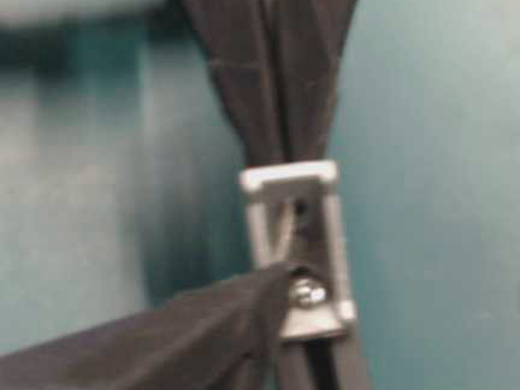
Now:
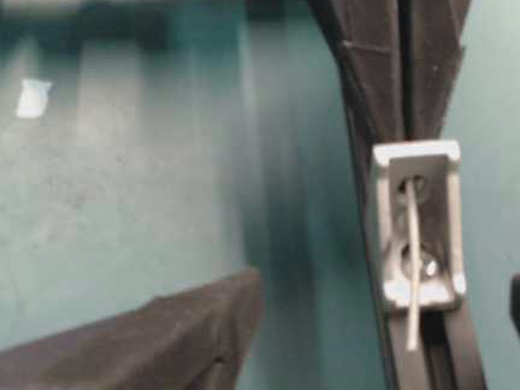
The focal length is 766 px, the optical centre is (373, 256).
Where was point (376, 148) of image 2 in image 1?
[248, 170]
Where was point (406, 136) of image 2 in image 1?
[285, 156]
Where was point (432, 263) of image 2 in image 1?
[319, 289]
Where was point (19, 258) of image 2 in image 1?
out of view
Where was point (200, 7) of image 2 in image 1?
[99, 30]
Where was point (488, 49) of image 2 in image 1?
[398, 61]
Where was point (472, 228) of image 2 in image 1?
[381, 245]
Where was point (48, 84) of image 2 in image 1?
out of view
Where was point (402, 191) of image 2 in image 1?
[285, 214]
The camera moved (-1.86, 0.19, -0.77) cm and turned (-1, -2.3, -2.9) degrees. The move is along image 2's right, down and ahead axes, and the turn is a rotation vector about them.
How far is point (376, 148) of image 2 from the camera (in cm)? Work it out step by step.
In image 1: (248, 170)
Lens distortion: small
With the camera's turn undone = (248, 170) rotated by (1, 2.3, 2.9) degrees = (284, 152)
Shift in x = 284 - 376 = -92 px
Pixels from centre = 284 - 373 = -89 px
Depth = (focal length * move right - pixels from centre * move ahead) / shift = (766 * (-1.86) - (-89) * (-0.77)) / (-92) = (-1424.76 - 68.53) / (-92) = -1493.29 / (-92) = 16.2 cm
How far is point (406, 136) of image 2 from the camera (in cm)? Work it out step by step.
In image 1: (285, 156)
Lens distortion: small
With the camera's turn undone = (285, 156) rotated by (1, 2.3, 2.9) degrees = (321, 139)
Shift in x = 321 - 406 = -85 px
Pixels from centre = 321 - 373 = -52 px
Depth = (focal length * move right - pixels from centre * move ahead) / shift = (766 * (-1.86) - (-52) * (-0.77)) / (-85) = (-1424.76 - 40.04) / (-85) = -1464.8 / (-85) = 17.2 cm
